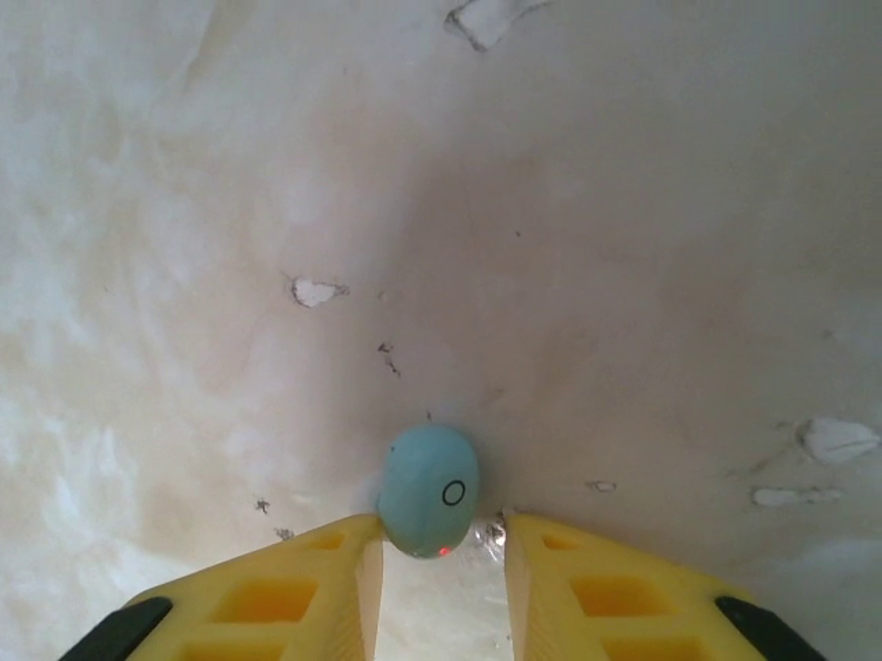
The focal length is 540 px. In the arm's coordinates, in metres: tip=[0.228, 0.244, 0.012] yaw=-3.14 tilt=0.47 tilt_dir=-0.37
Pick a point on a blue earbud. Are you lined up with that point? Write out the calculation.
Blue earbud: at (430, 485)
Where the gripper would land: (444, 541)
Gap right in the image ≈ -0.001 m
Gap up in the image ≈ 0.013 m
Image right, in the arm's axes = (cos(yaw), sin(yaw)) = (cos(-3.14), sin(-3.14)) = (-1.000, -0.002)
Image up, in the arm's axes = (-sin(yaw), cos(yaw)) = (0.002, -1.000)
Move = gap right · image right + gap up · image up = -0.001 · (-1.000, -0.002) + 0.013 · (0.002, -1.000) = (0.001, -0.013) m
New position = tip + move = (0.228, 0.244) + (0.001, -0.013) = (0.229, 0.231) m
Distance to move = √(0.001² + (-0.013)²) = 0.013 m
Lined up (within 0.02 m)? 0.013 < 0.02, so yes
